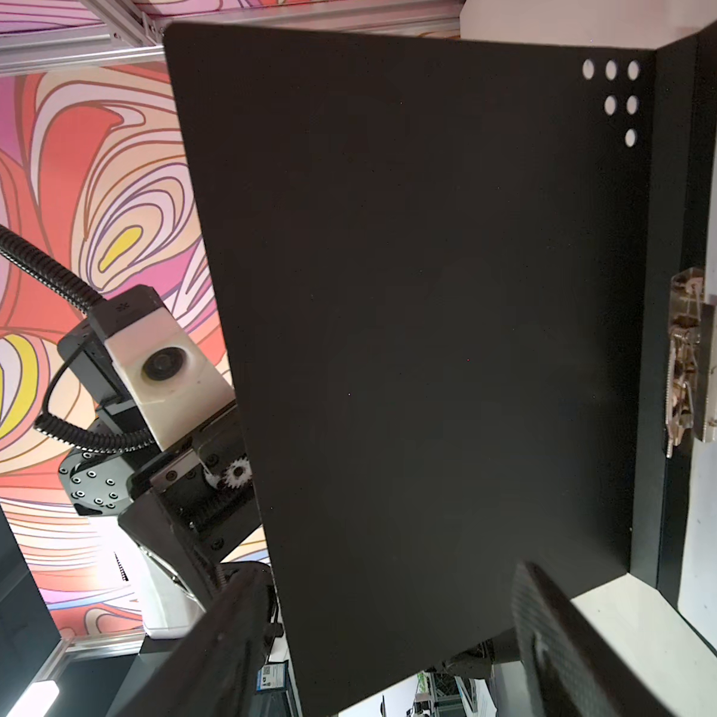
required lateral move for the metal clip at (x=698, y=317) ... Right.
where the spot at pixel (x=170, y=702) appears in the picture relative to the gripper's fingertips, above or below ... Below.
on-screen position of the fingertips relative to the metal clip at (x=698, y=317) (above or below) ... Below.
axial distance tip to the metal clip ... 0.129 m.
